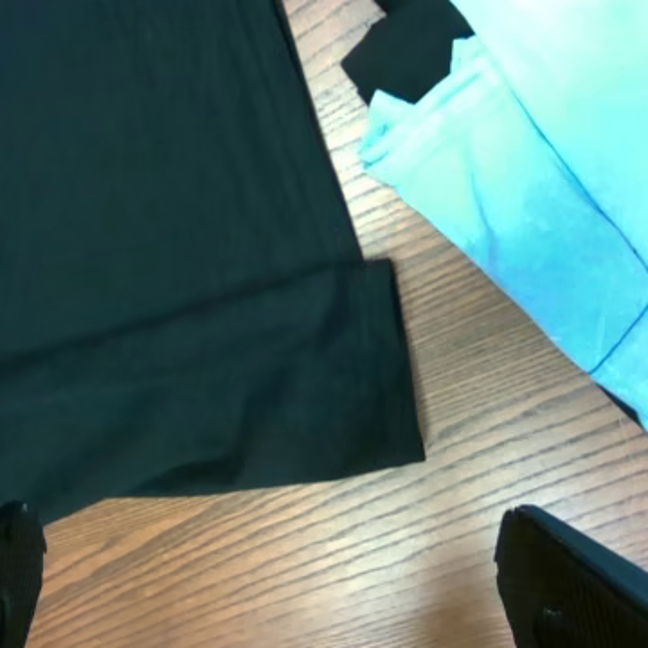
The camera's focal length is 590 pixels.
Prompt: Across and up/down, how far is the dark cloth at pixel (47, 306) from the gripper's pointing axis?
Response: Move the gripper 13.8 cm to the left and 7.0 cm down.

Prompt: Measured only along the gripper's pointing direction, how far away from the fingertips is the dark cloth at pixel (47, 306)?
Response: Estimated 25.8 cm.

